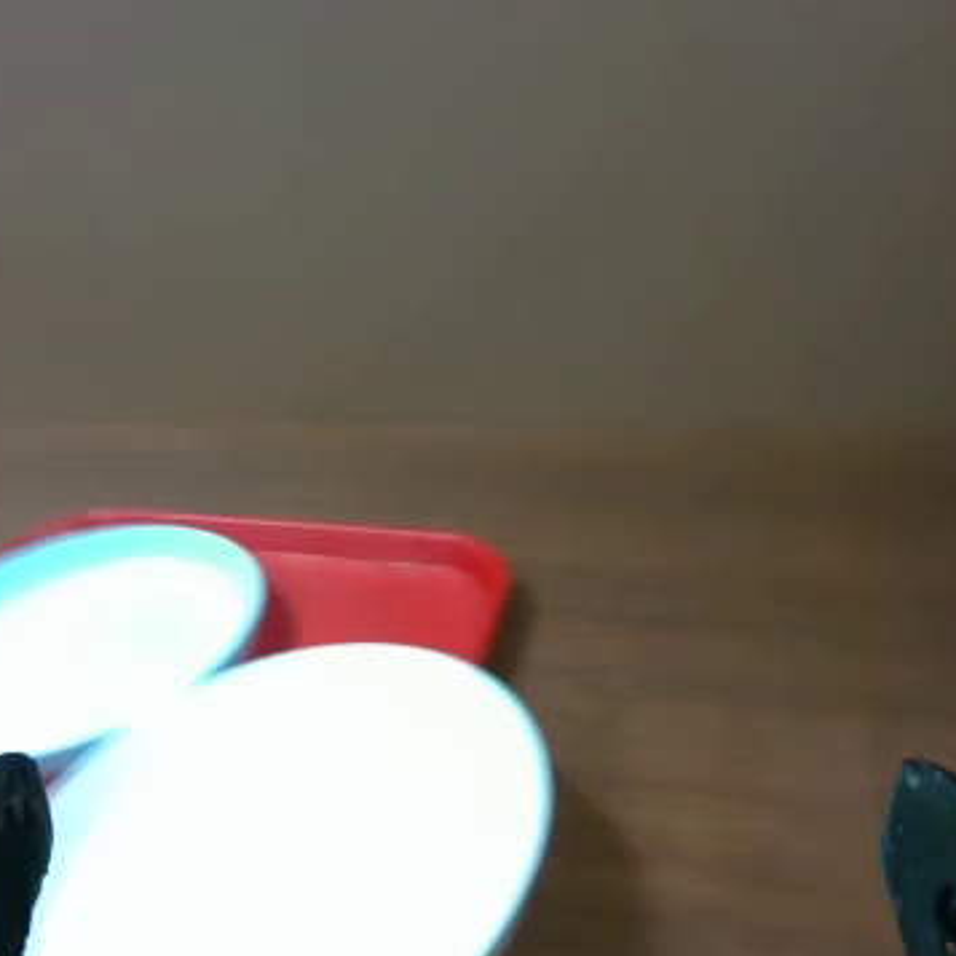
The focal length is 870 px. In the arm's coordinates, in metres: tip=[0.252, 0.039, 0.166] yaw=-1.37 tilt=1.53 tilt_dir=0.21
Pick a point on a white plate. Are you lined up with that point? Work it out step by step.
White plate: at (287, 802)
Where the gripper would land, going straight down: below the image
Gap right in the image ≈ -0.084 m
Gap up in the image ≈ 0.165 m
Image right, in the arm's axes = (cos(yaw), sin(yaw)) = (cos(-1.37), sin(-1.37)) = (0.199, -0.980)
Image up, in the arm's axes = (-sin(yaw), cos(yaw)) = (0.980, 0.199)
Move = gap right × image right + gap up × image up = -0.084 × (0.199, -0.980) + 0.165 × (0.980, 0.199) = (0.145, 0.115) m
Target = tip + move = (0.252, 0.039) + (0.145, 0.115) = (0.397, 0.154) m
Distance to move = √(0.145² + 0.115²) = 0.185 m
Lined up (within 0.02 m)? 0.185 ≥ 0.02, so no
